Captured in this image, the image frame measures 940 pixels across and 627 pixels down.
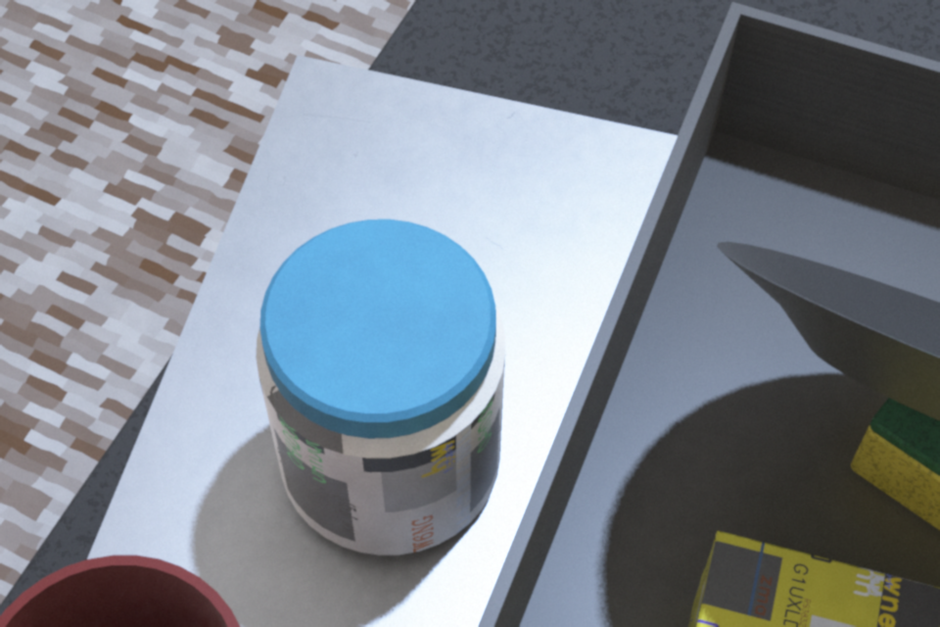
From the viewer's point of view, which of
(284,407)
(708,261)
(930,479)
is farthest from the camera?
(708,261)

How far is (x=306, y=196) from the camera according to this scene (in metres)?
0.648

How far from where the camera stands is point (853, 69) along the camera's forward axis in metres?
0.602

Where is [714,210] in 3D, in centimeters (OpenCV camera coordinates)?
(9.8, -4.2, 64.2)

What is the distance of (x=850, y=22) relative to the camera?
2.289 ft

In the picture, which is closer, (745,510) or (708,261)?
(745,510)

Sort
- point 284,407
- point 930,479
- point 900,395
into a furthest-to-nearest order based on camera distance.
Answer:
point 930,479 → point 284,407 → point 900,395

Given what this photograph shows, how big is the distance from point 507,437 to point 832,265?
0.489ft

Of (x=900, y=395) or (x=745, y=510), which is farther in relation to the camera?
(x=745, y=510)

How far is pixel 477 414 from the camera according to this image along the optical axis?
1.648ft

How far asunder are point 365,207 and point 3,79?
1.342 m

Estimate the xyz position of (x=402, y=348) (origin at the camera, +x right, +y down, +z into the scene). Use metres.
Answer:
(-0.021, 0.011, 0.492)

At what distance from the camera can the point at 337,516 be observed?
1.775 ft

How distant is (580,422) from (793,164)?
0.188 metres

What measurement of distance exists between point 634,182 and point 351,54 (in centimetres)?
127.9

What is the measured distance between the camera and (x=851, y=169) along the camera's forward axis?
65.0 cm

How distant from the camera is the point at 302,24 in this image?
75.30 inches

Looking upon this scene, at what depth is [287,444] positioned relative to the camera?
51.8 centimetres

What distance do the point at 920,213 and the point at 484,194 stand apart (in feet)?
0.578

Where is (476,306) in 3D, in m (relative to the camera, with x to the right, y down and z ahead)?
(0.002, -0.002, 0.500)

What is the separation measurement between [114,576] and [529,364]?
0.206 meters

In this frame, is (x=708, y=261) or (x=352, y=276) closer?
(x=352, y=276)

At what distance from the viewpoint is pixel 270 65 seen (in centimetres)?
188.0
